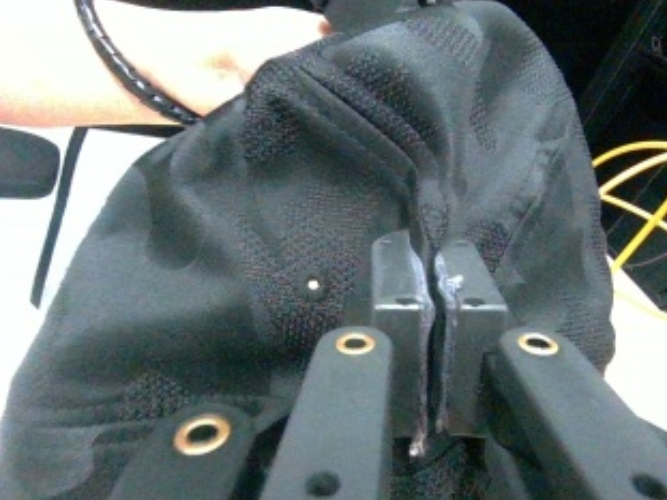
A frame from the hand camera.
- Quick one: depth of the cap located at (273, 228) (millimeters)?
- 127 mm
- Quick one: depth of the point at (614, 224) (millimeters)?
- 1549 mm
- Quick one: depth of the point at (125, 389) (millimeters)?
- 119 mm
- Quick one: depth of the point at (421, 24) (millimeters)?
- 134 mm
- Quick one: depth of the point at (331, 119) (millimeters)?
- 122 mm
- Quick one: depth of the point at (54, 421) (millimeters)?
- 118 mm
